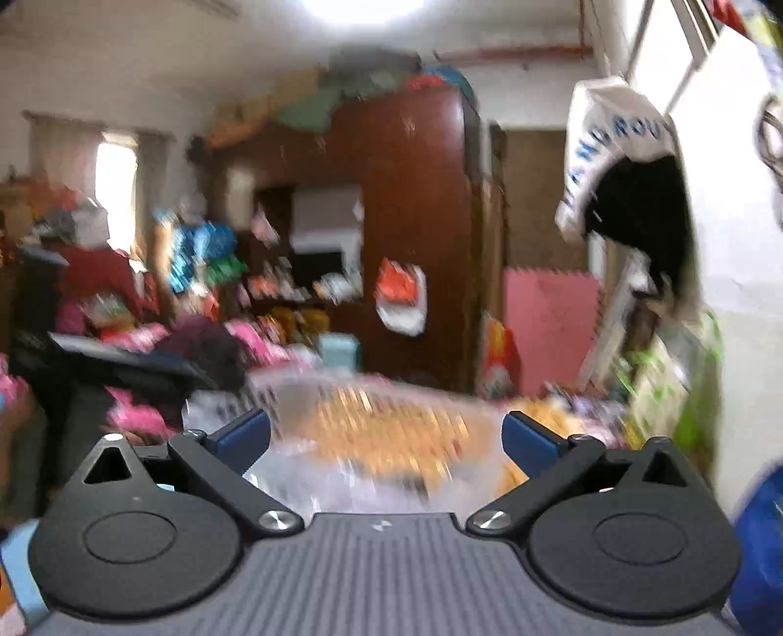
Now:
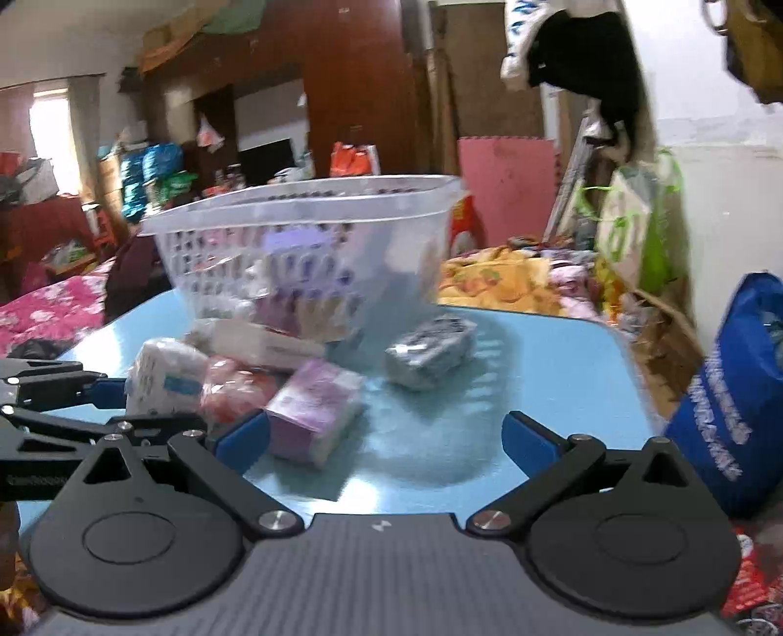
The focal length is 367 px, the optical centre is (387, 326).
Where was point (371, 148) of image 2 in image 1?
[419, 273]
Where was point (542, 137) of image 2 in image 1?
[586, 272]
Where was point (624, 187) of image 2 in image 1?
[664, 357]
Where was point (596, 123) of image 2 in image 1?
[643, 278]
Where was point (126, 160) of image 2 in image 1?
[181, 232]
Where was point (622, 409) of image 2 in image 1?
out of view
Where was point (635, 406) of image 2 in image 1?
out of view
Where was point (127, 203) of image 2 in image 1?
[176, 277]
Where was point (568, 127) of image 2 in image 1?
[613, 263]
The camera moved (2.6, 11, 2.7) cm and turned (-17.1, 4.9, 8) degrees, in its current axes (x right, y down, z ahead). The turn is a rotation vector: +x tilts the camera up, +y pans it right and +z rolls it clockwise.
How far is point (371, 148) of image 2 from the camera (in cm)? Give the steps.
Same point in image 1: (419, 273)
Lens distortion: too large to triangulate
Depth by eye ≈ 223.3 cm
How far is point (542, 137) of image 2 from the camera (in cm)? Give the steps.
Same point in image 1: (586, 272)
Lens distortion: too large to triangulate
Depth by eye ≈ 232.6 cm
